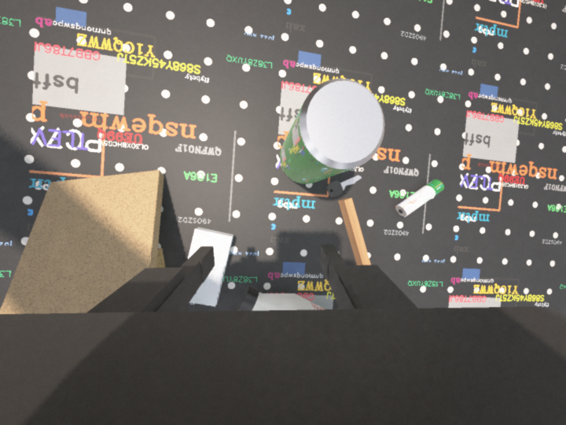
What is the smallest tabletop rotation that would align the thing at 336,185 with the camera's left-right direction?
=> 23 degrees
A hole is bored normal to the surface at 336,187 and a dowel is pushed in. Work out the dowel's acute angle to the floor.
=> 89 degrees
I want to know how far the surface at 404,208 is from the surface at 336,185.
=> 94 mm
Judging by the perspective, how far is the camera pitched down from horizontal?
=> 82 degrees
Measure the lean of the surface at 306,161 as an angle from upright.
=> 0 degrees
